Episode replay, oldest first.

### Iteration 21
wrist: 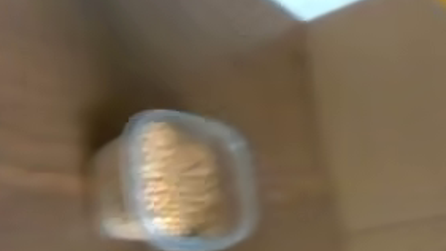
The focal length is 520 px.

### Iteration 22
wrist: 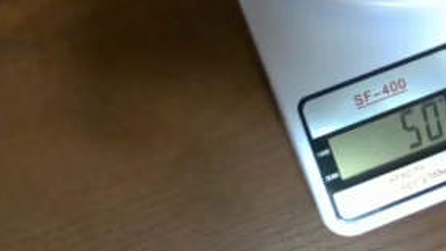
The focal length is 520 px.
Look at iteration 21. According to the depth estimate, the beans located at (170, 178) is 18 in from the camera.
